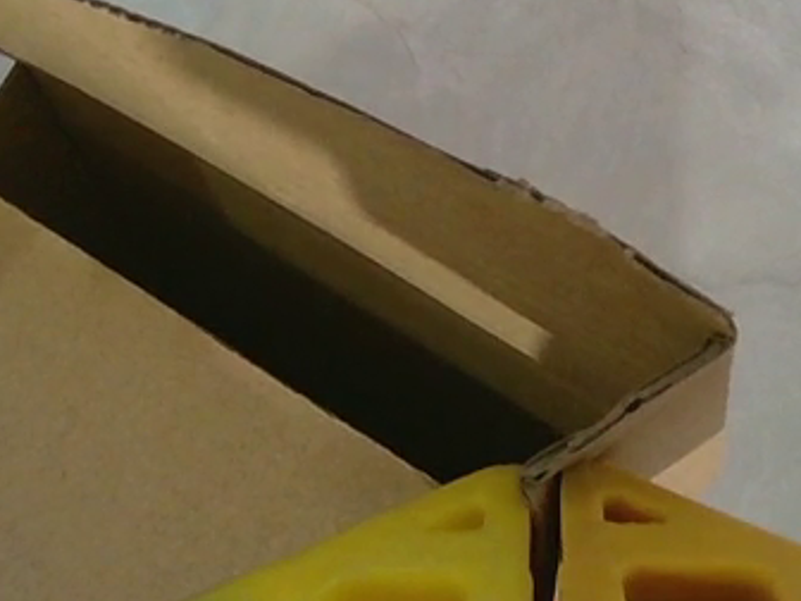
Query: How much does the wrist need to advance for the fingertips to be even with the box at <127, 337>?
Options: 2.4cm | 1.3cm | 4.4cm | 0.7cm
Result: 4.4cm
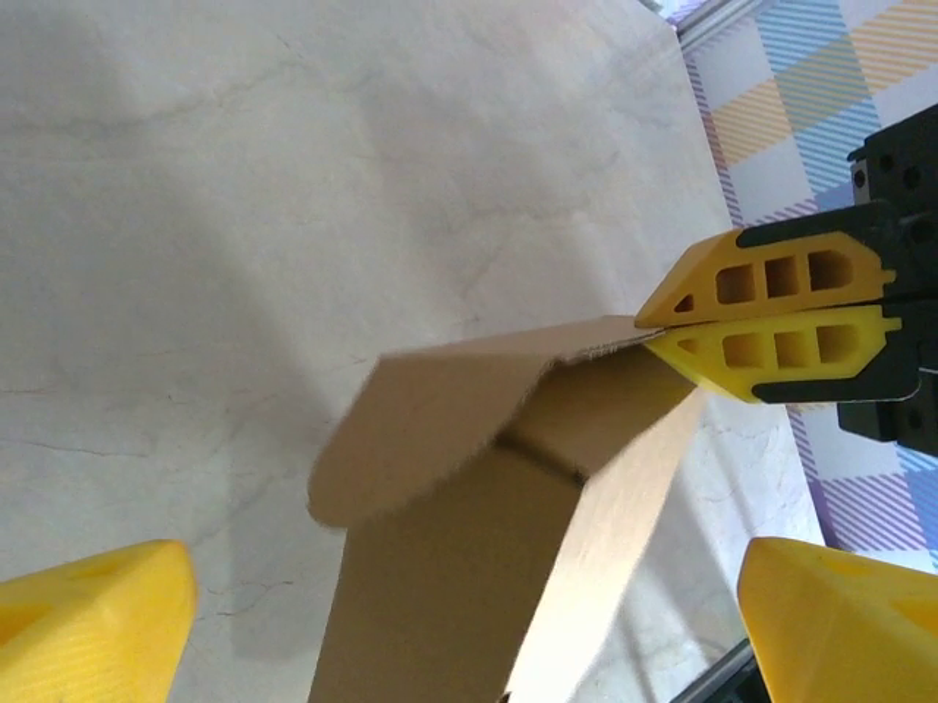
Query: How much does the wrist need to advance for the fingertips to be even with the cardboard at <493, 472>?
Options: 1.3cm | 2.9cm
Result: 2.9cm
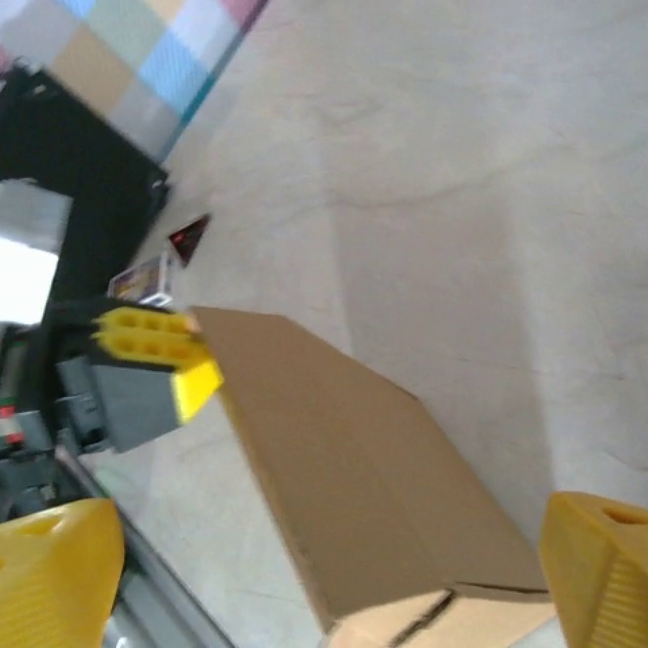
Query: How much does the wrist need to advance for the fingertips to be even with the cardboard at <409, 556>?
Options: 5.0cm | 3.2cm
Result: 5.0cm
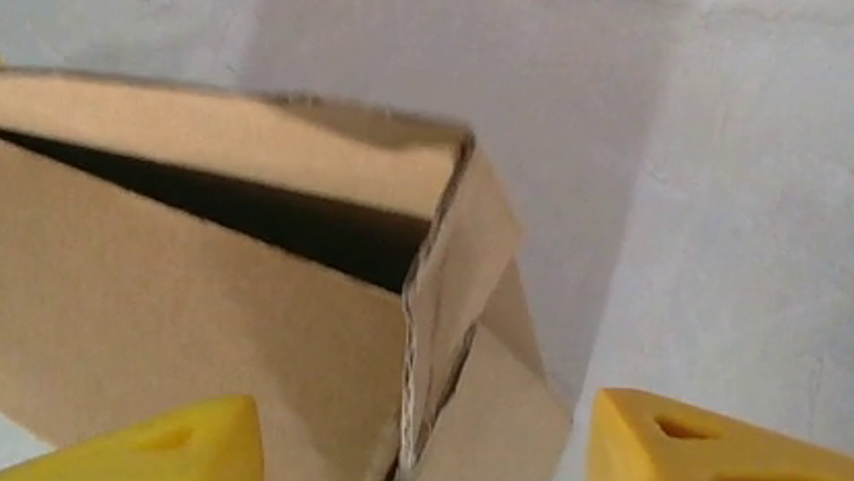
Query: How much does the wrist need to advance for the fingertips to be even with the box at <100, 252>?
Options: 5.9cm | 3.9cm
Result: 5.9cm
